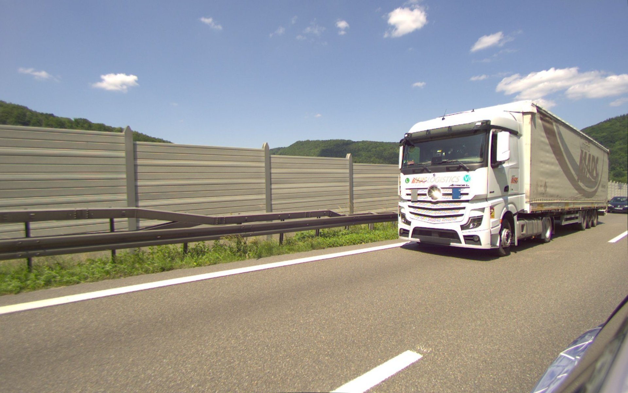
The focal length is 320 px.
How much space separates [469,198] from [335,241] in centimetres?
365

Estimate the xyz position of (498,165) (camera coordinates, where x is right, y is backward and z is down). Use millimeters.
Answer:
(4364, -7503, -593)

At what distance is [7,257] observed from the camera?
5.11 metres

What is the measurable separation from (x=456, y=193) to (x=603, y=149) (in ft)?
45.5

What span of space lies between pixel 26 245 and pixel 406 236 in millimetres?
8193

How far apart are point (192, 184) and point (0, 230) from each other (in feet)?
13.0

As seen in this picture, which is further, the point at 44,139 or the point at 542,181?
the point at 542,181

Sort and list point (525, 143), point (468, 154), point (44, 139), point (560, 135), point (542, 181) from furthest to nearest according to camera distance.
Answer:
1. point (560, 135)
2. point (542, 181)
3. point (525, 143)
4. point (468, 154)
5. point (44, 139)

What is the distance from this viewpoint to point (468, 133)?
8377 mm

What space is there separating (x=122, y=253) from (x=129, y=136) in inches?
113

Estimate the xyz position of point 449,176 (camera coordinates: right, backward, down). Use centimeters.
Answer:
(346, -802, -38)

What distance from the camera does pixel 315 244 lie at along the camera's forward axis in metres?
8.77

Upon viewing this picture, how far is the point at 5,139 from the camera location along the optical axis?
6.54 metres

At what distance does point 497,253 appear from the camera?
8.20m

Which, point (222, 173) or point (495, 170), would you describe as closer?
point (495, 170)

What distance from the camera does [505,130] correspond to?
7558mm

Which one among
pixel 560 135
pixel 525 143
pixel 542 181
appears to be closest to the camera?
pixel 525 143

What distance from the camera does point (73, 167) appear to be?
7290 mm

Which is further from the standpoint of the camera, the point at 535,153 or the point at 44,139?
the point at 535,153

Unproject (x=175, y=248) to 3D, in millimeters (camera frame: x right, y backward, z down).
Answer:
(-3094, -7486, 1238)

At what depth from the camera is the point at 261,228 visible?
821 cm

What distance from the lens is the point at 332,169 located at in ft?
40.9

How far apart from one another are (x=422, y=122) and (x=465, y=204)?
266 centimetres
